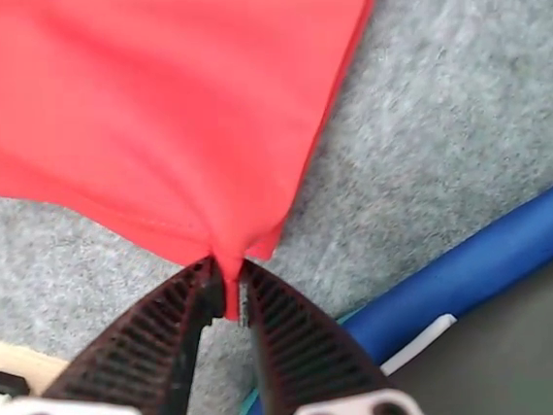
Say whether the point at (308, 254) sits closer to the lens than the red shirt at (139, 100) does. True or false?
False.

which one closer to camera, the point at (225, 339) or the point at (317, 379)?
Of the two, the point at (225, 339) and the point at (317, 379), the one nearest the camera is the point at (317, 379).

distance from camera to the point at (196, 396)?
The z-distance from the camera to the point at (196, 396) is 18.4 centimetres.

